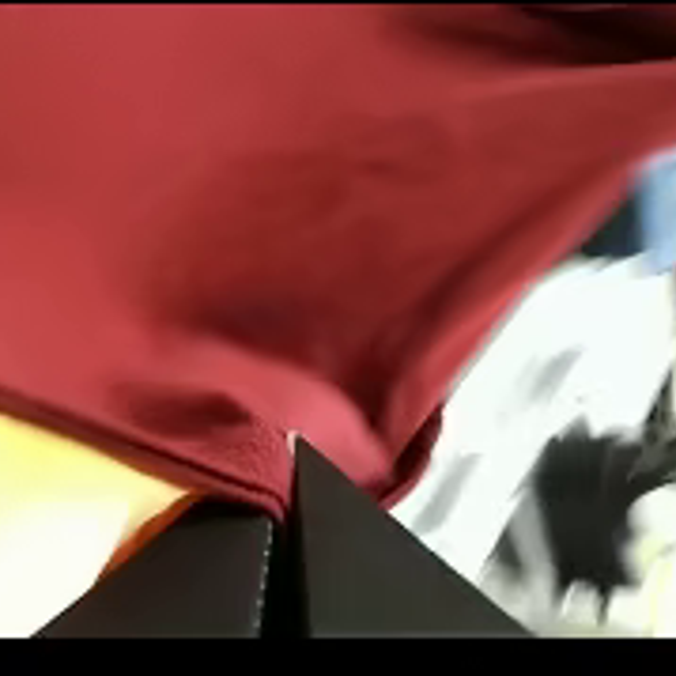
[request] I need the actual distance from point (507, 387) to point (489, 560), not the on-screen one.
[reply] 6.0 inches
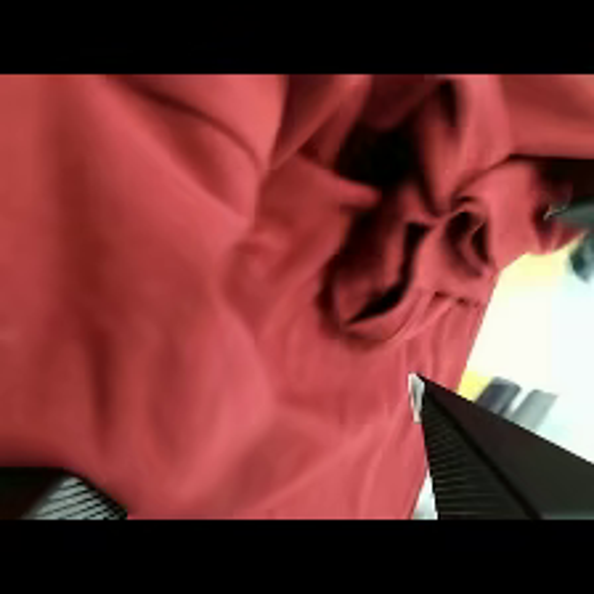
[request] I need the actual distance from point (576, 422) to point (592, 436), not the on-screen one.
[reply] 1.9 inches
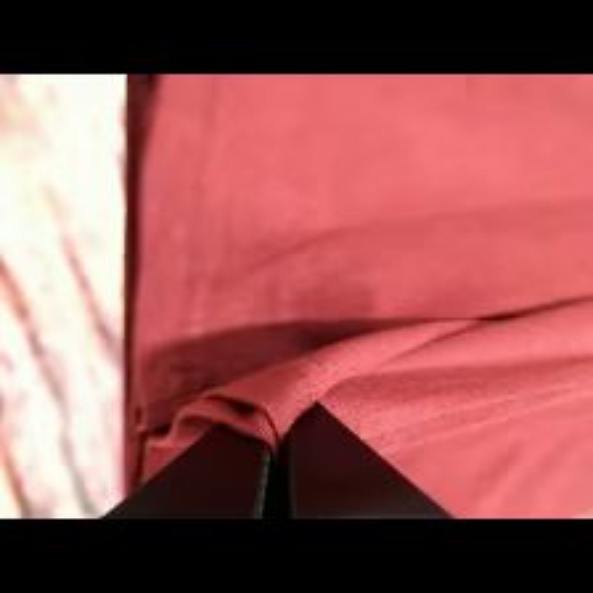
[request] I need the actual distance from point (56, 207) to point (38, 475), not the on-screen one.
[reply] 3.0 inches
